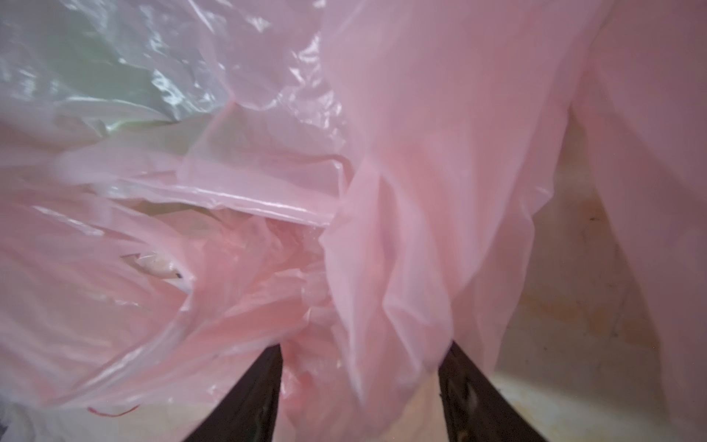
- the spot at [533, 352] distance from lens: 11.8 centimeters
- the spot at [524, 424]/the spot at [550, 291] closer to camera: The spot at [524, 424]
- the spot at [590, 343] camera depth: 11.2 centimeters
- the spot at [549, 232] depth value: 11.8 centimeters
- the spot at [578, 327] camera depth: 11.3 centimeters
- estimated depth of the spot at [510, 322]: 12.1 centimeters
